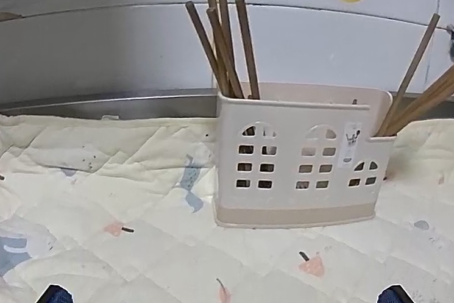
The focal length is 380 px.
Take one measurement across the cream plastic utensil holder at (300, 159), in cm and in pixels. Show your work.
Physical size ≈ 15.5 cm
Edge pixels: (303, 226), (307, 85)
Size in the image = √((307 − 303)² + (226 − 85)²) = 141 px
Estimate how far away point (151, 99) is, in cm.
42.8
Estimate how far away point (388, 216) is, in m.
0.432
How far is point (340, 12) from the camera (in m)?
0.439
